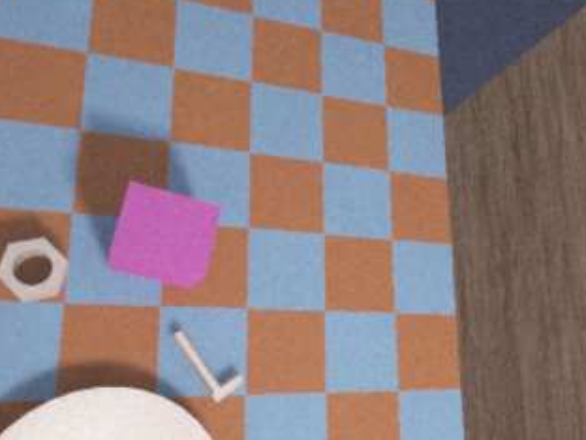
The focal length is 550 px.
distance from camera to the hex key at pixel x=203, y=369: 0.34 meters
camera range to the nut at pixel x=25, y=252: 0.33 meters
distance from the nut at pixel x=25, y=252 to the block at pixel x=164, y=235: 0.08 meters
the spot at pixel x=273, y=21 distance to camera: 0.44 meters
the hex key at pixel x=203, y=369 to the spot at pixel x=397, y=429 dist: 0.15 meters
